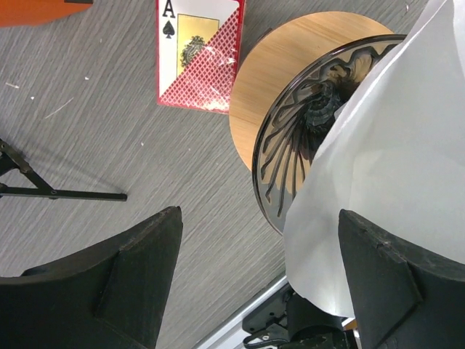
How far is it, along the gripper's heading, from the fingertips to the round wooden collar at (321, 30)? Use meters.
~0.091 m
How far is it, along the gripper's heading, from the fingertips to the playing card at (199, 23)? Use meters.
~0.159 m
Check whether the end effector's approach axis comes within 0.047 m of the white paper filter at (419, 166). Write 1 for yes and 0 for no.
0
